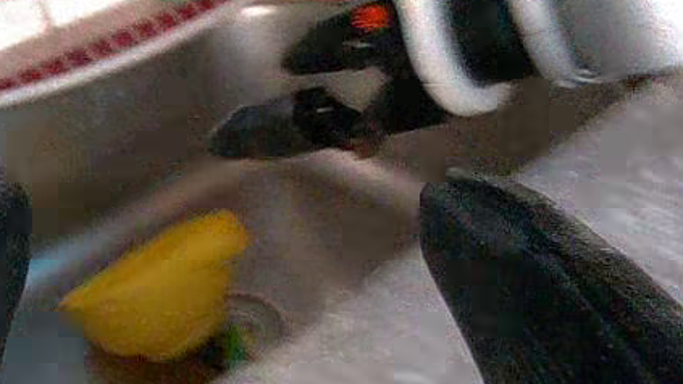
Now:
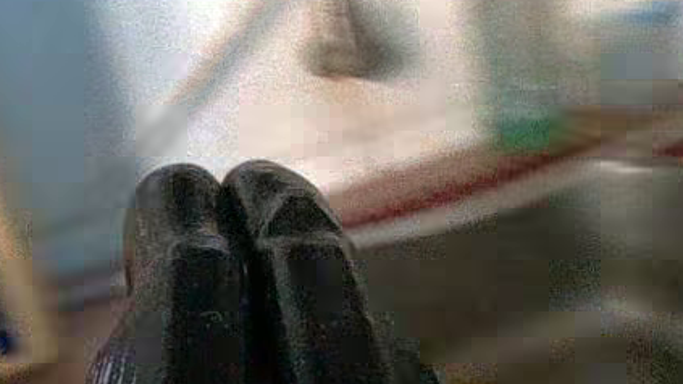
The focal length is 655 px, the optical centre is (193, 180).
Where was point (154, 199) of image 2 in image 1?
on the gripper
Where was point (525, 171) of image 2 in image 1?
[175, 16]
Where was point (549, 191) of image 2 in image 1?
[196, 33]
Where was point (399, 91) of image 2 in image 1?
out of view
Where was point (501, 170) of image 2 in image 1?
[156, 16]
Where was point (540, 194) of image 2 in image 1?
[187, 37]
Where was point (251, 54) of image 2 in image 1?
out of view
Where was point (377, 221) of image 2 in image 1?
[31, 75]
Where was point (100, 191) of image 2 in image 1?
out of view
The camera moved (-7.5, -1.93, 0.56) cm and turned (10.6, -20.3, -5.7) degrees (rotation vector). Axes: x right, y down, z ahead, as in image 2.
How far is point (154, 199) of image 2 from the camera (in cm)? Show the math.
Match in image 1: it moves with the camera, so can't triangulate
Depth by eye ≈ 9.6 cm
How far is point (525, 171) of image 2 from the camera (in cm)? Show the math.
Match in image 1: (175, 16)
Lens distortion: small
With the camera's turn undone = (175, 16) rotated by (-10.6, 20.3, 5.7) degrees = (424, 147)
Disparity in x = 424 − 525 = -101 px
Pixels from centre = 424 − 193 = 231 px
Depth = (focal length × move right − pixels from centre × move ahead) ÷ disparity = (655 × (-7.5) − 231 × 0.56) ÷ (-101) = (-4912.5 − 129.36) ÷ (-101) = -5041.86 ÷ (-101) = 49.9 cm
